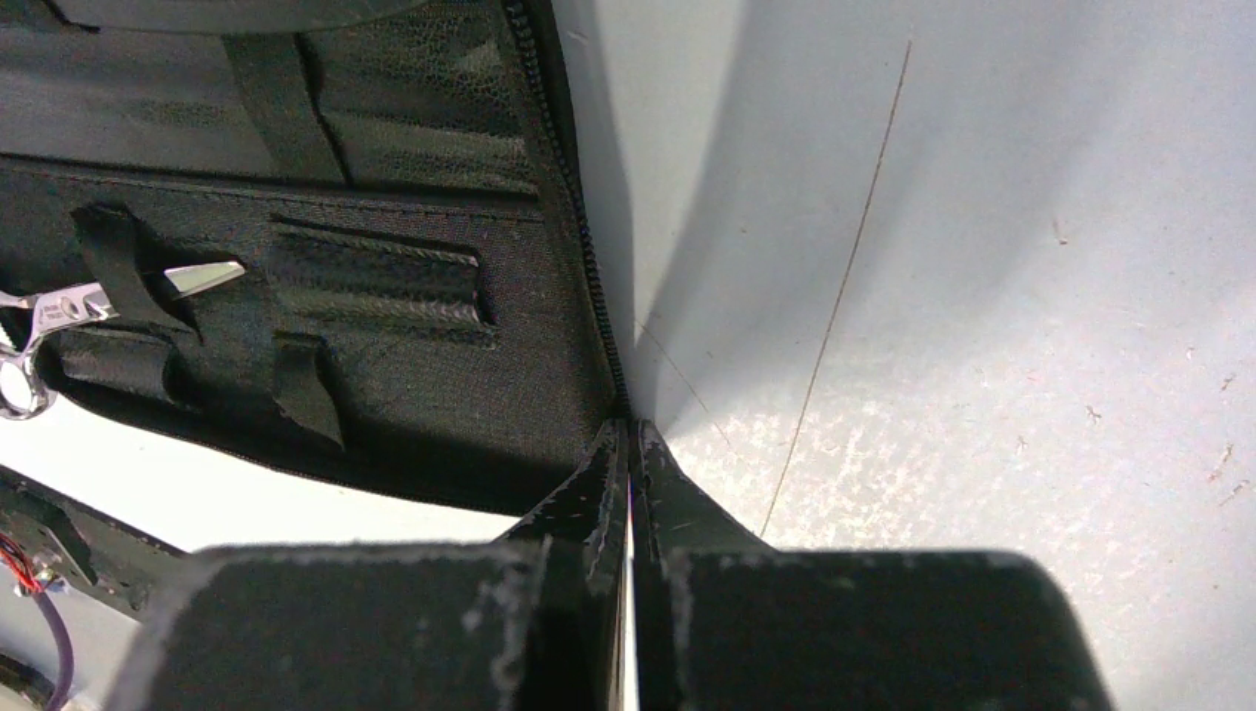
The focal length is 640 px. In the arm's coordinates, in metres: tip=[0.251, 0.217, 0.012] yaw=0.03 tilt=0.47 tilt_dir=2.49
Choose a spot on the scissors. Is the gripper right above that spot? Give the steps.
Scissors: pixel (71, 307)
Going straight down, the gripper lands at: (633, 428)
Offset right in the image ≈ -0.169 m
Offset up in the image ≈ 0.006 m
Image right, in the arm's axes = (cos(yaw), sin(yaw)) = (cos(0.03), sin(0.03)) = (1.000, 0.030)
Image up, in the arm's axes = (-sin(yaw), cos(yaw)) = (-0.030, 1.000)
Move = offset right * image right + offset up * image up = -0.169 * (1.000, 0.030) + 0.006 * (-0.030, 1.000) = (-0.169, 0.001) m
Target = tip + move = (0.251, 0.217) + (-0.169, 0.001) = (0.082, 0.218) m
Length of the move = sqrt((-0.169)^2 + 0.001^2) = 0.169 m
Lined up (within 0.02 m)? 0.169 >= 0.02, so no
